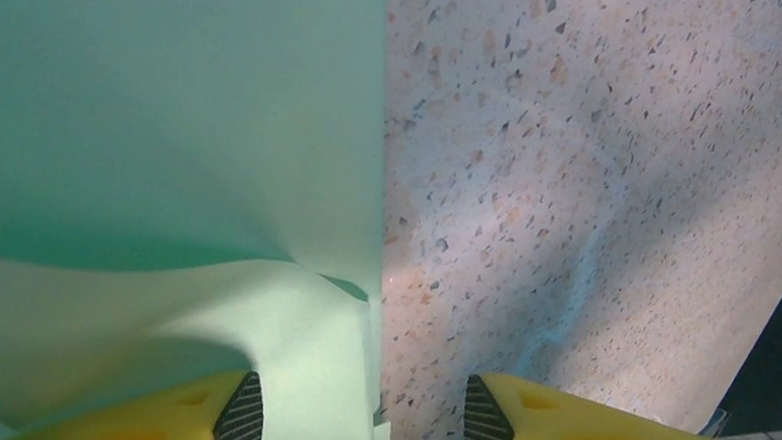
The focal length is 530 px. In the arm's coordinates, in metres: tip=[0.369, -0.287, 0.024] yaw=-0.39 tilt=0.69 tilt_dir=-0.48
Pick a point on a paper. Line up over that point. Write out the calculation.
Paper: at (160, 136)
Spot straight below the gripper: (324, 356)
Gap right in the picture ~ -0.021 m
Gap up in the picture ~ 0.051 m
Picture right, in the arm's axes = (cos(yaw), sin(yaw)) = (cos(-0.39), sin(-0.39)) = (0.925, -0.380)
Picture up, in the arm's axes = (-sin(yaw), cos(yaw)) = (0.380, 0.925)
Move = gap right * picture right + gap up * picture up = -0.021 * (0.925, -0.380) + 0.051 * (0.380, 0.925) = (0.000, 0.055) m
Goal = tip + move = (0.369, -0.287) + (0.000, 0.055) = (0.369, -0.232) m
Length of the move = sqrt(0.000**2 + 0.055**2) = 0.055 m
Already lined up (within 0.02 m)? 0.055 >= 0.02, so no
